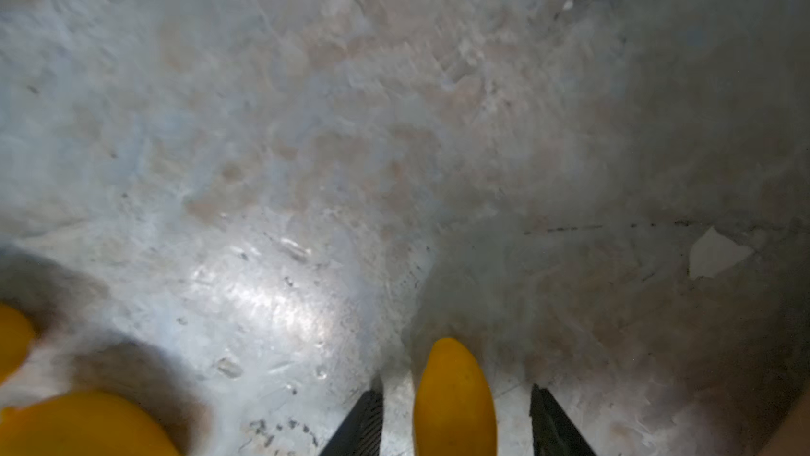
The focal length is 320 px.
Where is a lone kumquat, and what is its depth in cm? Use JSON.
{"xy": [454, 427], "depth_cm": 7.8}
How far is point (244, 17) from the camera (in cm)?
7.0
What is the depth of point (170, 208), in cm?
7.7
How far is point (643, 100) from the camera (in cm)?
8.4
